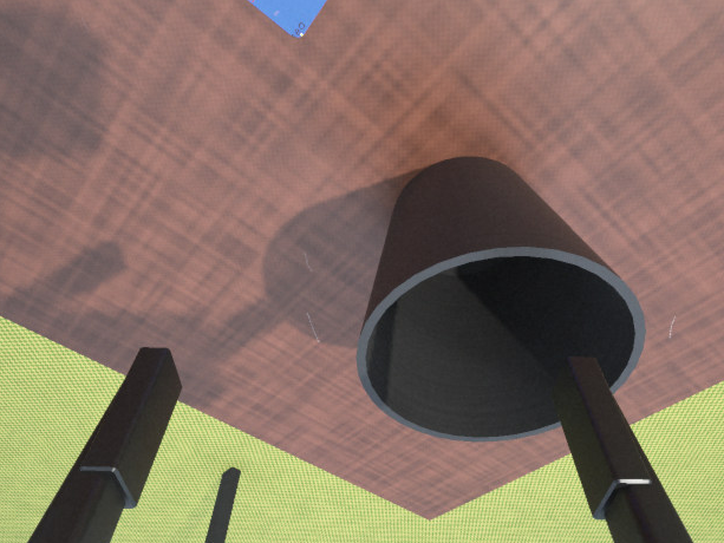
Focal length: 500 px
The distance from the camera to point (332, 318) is 10.3 in.
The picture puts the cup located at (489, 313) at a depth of 8.6 in.
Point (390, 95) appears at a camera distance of 7.5 in.
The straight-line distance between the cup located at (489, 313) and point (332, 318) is 3.3 in.
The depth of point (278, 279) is 9.7 in.
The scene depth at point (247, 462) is 64.1 in.
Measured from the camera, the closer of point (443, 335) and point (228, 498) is point (443, 335).
